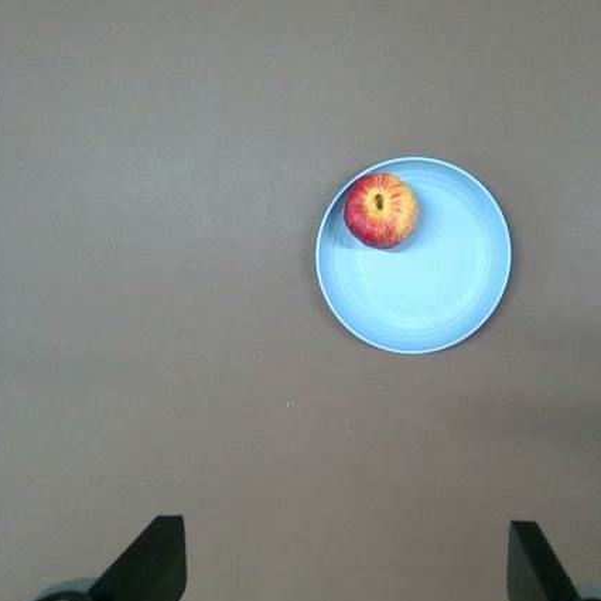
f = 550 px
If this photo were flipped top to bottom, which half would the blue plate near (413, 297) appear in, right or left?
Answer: right
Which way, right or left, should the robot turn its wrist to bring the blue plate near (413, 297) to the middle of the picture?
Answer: right
